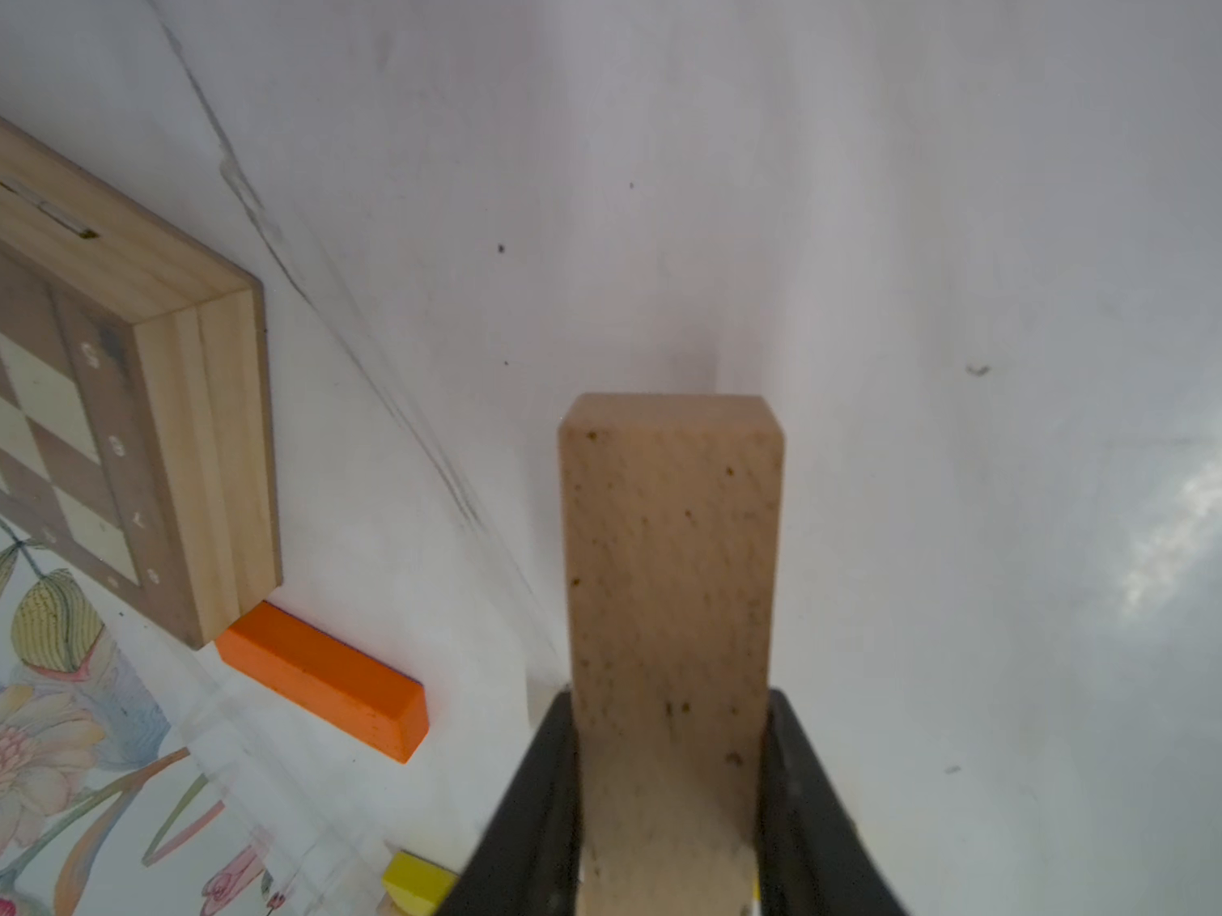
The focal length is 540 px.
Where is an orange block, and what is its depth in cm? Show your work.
Position in the image: (296, 659)
Opposite edges: (308, 710), (345, 645)
Apparent span = √((345 − 308)² + (710 − 645)²) = 75 px
Real span ≈ 2.8 cm
Depth = focal length × real span / apparent span = 540 × 2.8 / 75 = 20.2 cm
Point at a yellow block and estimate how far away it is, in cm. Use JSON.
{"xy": [420, 881], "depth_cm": 27.7}
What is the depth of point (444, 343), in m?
0.118
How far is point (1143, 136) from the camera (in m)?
0.065
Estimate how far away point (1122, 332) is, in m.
0.075
